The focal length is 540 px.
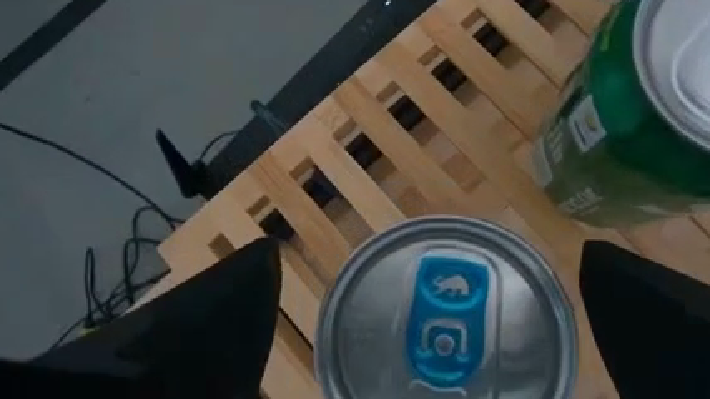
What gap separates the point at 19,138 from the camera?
1.42m

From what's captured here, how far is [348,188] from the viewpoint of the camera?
0.822ft

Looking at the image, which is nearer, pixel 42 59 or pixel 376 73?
pixel 376 73

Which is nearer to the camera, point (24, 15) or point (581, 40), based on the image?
point (581, 40)

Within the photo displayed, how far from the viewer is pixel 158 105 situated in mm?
1372

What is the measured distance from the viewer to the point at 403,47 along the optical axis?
255 mm

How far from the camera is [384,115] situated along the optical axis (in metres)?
0.25

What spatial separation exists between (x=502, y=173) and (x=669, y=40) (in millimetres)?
125

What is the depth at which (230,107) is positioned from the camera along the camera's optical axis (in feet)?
4.39

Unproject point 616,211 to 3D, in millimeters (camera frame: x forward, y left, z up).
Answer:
(178, -90, -4)

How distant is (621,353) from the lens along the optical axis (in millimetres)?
91

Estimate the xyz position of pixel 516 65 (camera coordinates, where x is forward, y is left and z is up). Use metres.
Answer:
(0.251, -0.078, 0.064)

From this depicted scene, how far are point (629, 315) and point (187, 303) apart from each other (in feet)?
0.23

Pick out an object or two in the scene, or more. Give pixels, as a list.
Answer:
- blue-tabbed can (446, 341)

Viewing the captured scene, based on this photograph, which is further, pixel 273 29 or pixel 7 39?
pixel 7 39

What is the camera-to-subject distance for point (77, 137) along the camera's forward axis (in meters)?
1.40

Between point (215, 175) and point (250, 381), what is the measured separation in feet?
2.37

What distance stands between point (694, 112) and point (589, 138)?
0.106 feet
